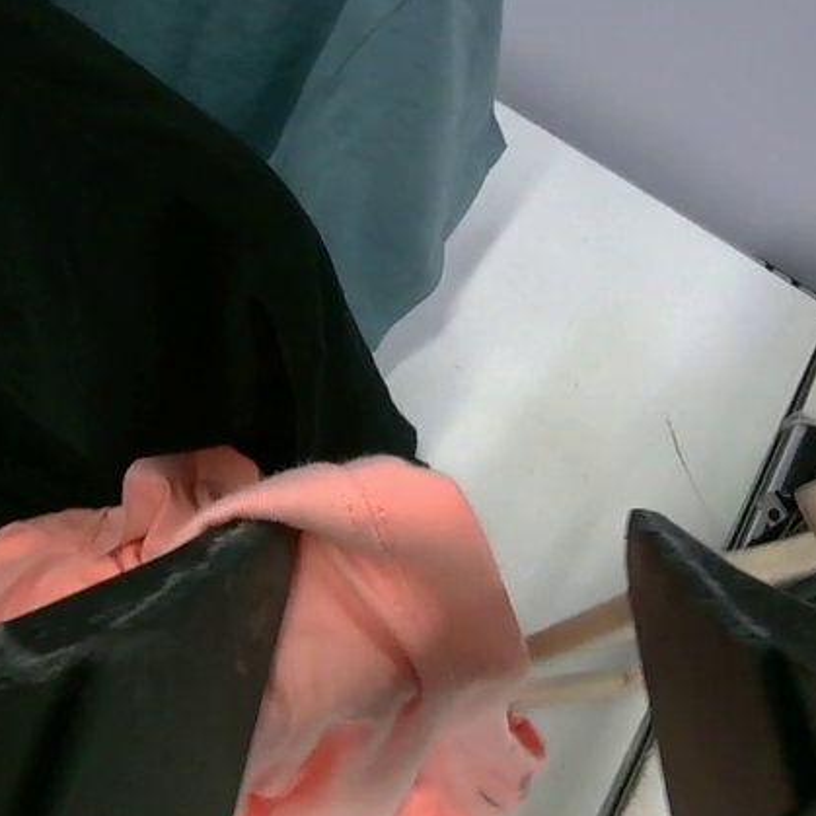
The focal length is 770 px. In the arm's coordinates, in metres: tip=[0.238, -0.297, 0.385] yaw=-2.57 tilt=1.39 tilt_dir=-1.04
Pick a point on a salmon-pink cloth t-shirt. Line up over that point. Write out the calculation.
Salmon-pink cloth t-shirt: at (390, 577)
Where the gripper would land: (455, 522)
Error right in the picture ≈ -0.013 m
Error up in the picture ≈ -0.012 m
Picture right, in the arm's axes = (cos(yaw), sin(yaw)) = (cos(-2.57), sin(-2.57)) = (-0.841, -0.541)
Picture up, in the arm's axes = (-sin(yaw), cos(yaw)) = (0.541, -0.841)
Move = error right · picture right + error up · picture up = -0.013 · (-0.841, -0.541) + (-0.012) · (0.541, -0.841) = (0.004, 0.017) m
New position = tip + move = (0.238, -0.297) + (0.004, 0.017) = (0.242, -0.280) m
Distance to move = √(0.004² + 0.017²) = 0.017 m
Lined up to begin with (within 0.02 m)? 0.017 < 0.02, so yes
